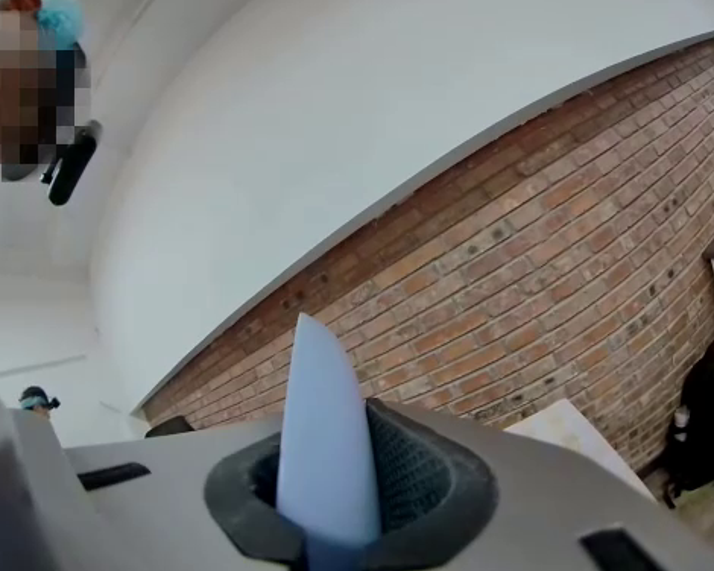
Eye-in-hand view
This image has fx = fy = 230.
viewer distance to the point at x=201, y=360	1157 millimetres
Distance (the point at x=242, y=313, the point at x=313, y=129)	744 millimetres
the point at x=465, y=167 distance from lens	637 millimetres
distant one of the point at x=389, y=166, the point at x=242, y=313	the point at x=242, y=313
the point at x=406, y=283 → the point at x=465, y=167 length	416 millimetres
the point at x=406, y=283 camera depth	722 millimetres
camera range to the point at x=503, y=151	590 millimetres
